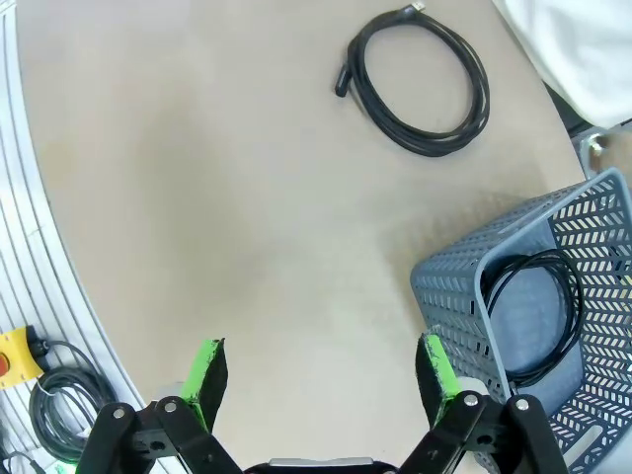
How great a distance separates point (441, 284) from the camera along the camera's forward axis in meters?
0.266

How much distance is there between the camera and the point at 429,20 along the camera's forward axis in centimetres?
33.9

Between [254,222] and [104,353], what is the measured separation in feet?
0.984

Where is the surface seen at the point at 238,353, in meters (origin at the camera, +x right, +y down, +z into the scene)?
(-0.069, 0.098, 0.307)

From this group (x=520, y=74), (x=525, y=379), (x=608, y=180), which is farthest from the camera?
(x=520, y=74)

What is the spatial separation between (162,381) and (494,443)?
29.5cm

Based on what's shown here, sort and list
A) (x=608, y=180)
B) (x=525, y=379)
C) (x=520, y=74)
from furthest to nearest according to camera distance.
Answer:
(x=520, y=74) → (x=525, y=379) → (x=608, y=180)

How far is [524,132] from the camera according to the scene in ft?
1.213

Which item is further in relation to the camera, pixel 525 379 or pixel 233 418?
pixel 525 379

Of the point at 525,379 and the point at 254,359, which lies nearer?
the point at 254,359

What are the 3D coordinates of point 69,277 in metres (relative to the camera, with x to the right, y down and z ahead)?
(-0.336, 0.046, 0.406)

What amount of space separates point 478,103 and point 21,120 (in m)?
0.639

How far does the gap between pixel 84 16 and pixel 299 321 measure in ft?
1.374

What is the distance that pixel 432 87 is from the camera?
0.349 m

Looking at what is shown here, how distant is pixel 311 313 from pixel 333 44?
0.271 meters

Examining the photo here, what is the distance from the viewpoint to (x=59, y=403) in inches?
15.04

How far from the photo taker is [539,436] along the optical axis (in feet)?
0.223

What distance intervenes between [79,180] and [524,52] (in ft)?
1.831

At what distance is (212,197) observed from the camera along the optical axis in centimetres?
30.9

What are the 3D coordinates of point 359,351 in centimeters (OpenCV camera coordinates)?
(4.2, 10.1, 32.6)

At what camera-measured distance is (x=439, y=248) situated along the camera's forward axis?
34.3 centimetres

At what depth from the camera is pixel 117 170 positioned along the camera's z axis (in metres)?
0.295

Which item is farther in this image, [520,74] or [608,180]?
[520,74]
